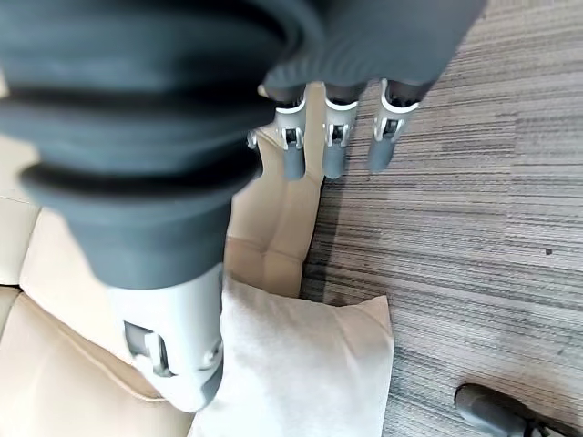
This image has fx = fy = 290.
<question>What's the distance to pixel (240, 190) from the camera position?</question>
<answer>~6.9 cm</answer>
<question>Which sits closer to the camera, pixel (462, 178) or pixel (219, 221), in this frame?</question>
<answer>pixel (219, 221)</answer>
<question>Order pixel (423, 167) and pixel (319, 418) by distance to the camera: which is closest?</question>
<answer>pixel (319, 418)</answer>
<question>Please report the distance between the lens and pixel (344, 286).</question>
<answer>~69.8 cm</answer>
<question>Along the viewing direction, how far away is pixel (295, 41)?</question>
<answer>~6.2 cm</answer>
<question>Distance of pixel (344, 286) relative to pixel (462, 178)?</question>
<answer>~34.7 cm</answer>
